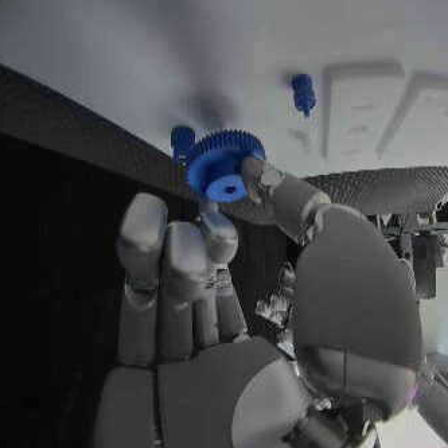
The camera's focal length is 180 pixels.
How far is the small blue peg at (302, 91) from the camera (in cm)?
9.9
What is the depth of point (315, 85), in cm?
10.0
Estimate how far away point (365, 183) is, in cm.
28.3
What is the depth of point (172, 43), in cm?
7.0
